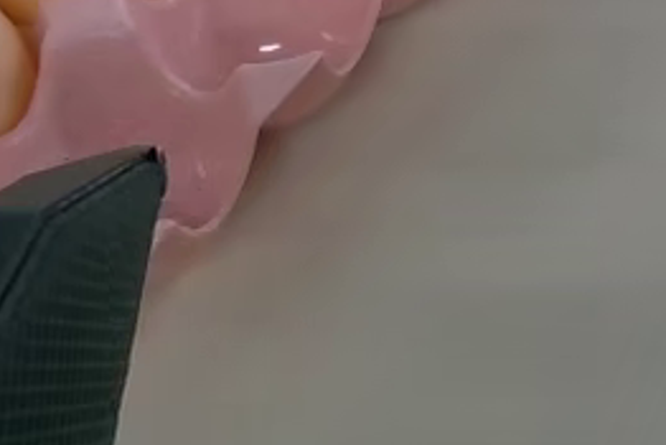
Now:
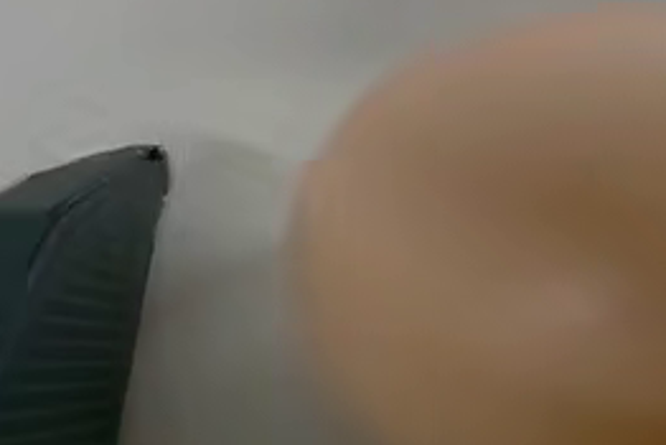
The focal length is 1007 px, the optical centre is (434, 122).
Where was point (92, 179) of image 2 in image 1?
on the gripper
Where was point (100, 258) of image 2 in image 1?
on the gripper
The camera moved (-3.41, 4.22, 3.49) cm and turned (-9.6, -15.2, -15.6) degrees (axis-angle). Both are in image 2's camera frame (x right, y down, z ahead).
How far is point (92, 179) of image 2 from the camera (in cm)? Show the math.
Match in image 1: it moves with the camera, so can't triangulate
Depth by eye: about 8.1 cm
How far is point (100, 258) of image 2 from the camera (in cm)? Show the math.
Match in image 1: it moves with the camera, so can't triangulate
Depth by eye: about 7.9 cm
